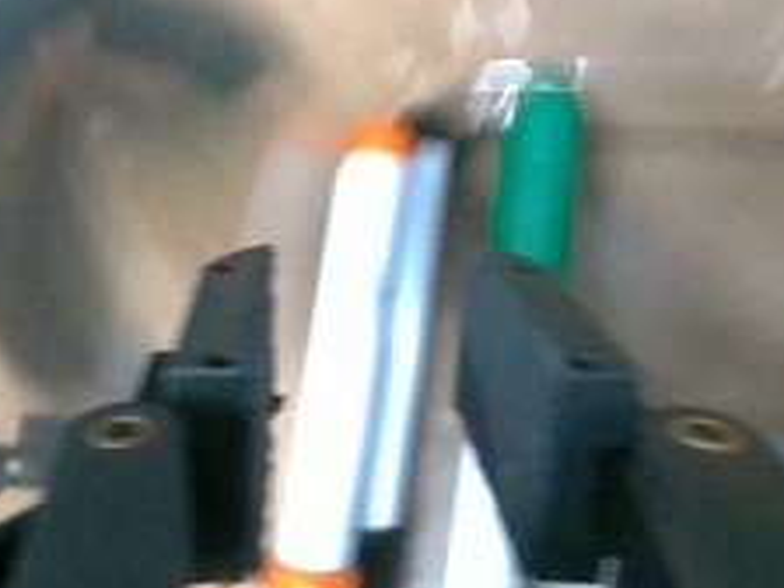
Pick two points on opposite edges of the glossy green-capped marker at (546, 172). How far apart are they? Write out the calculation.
True size ≈ 1.6 cm
Opposite edges: (501, 167), (577, 176)
Apparent size = sqrt((577 - 501)^2 + (176 - 167)^2) = 77 px
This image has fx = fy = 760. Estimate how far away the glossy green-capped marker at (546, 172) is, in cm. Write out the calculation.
Distance = focal length * true size / apparent size = 760 * 1.6 / 77 = 15.8 cm
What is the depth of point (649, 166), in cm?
16.4
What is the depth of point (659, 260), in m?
0.161
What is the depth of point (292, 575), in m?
0.145
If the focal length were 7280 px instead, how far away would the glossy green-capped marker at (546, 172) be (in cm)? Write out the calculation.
Distance = focal length * true size / apparent size = 7280 * 1.6 / 77 = 151.3 cm
